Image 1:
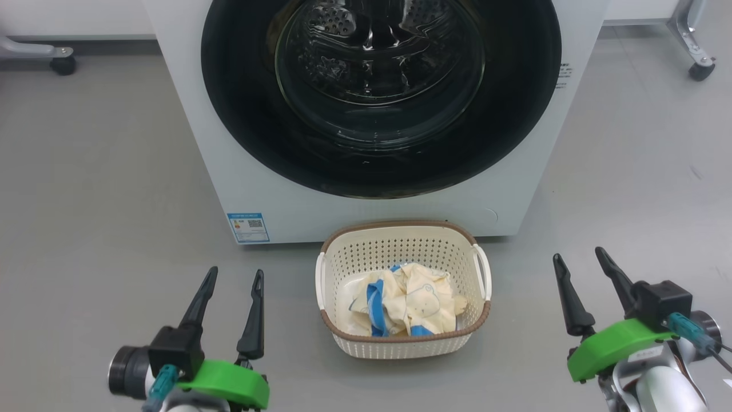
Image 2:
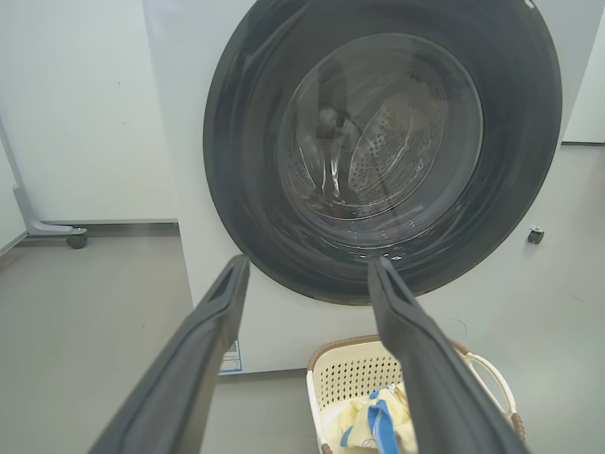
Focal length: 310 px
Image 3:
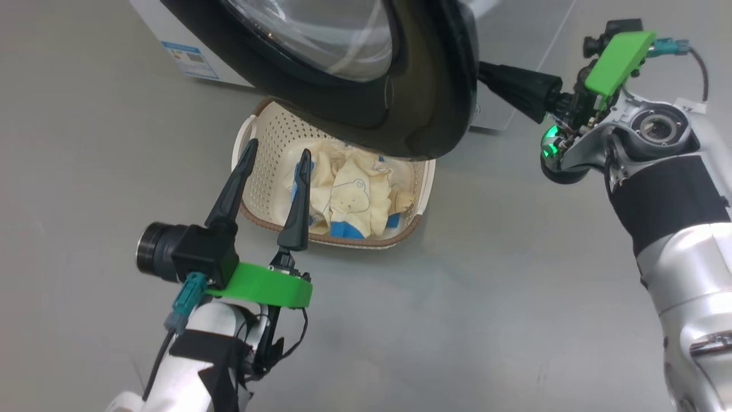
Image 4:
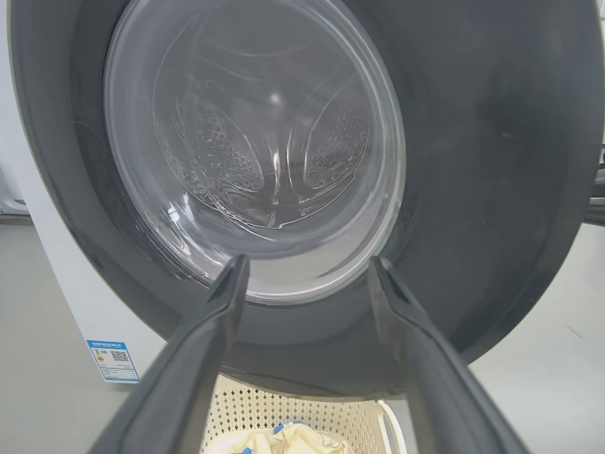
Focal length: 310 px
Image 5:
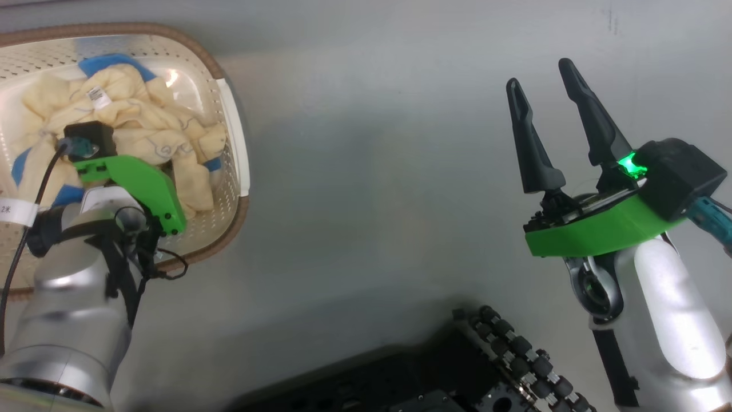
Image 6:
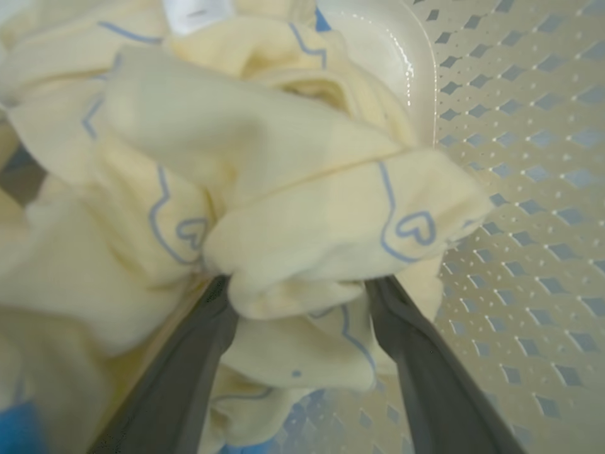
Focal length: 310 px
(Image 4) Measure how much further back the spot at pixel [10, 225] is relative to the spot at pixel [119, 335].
Roughly 600 mm.

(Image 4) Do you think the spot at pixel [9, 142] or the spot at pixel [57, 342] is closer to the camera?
It's the spot at pixel [9, 142].

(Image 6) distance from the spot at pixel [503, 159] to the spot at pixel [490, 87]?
I'd say 42 mm.

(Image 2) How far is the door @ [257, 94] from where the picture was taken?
367 mm, roughly.

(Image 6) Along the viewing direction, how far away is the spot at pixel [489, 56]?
162 mm.

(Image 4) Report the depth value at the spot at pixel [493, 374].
About 630 mm.

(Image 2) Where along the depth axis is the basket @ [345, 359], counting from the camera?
Around 554 mm.

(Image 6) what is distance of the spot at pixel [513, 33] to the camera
Depth: 160 mm.

